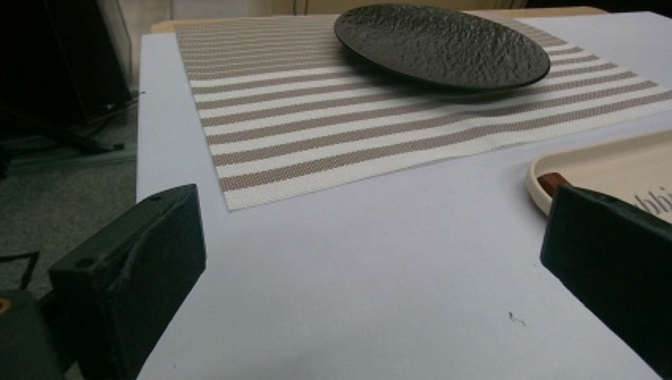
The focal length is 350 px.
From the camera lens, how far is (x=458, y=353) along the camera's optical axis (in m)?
0.14

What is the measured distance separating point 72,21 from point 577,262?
143.5 centimetres

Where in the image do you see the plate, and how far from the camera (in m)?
(439, 43), 0.366 m

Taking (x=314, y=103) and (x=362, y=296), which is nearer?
(x=362, y=296)

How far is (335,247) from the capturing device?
0.566ft

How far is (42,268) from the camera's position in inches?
34.75

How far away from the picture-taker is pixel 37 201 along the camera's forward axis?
3.371 feet

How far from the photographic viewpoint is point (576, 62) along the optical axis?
15.33 inches

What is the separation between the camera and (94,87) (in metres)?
1.22

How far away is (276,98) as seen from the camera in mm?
268

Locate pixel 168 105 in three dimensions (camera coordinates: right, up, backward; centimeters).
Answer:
(-12.2, 6.2, -25.1)

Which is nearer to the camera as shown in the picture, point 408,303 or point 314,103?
point 408,303

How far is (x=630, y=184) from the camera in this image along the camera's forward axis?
0.738ft

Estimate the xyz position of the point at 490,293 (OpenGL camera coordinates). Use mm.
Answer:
(72, -48, -160)

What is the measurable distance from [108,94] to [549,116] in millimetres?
1444

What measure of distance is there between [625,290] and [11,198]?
140.6cm

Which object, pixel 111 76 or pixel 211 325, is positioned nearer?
pixel 211 325

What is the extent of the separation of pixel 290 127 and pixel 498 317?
0.17 m
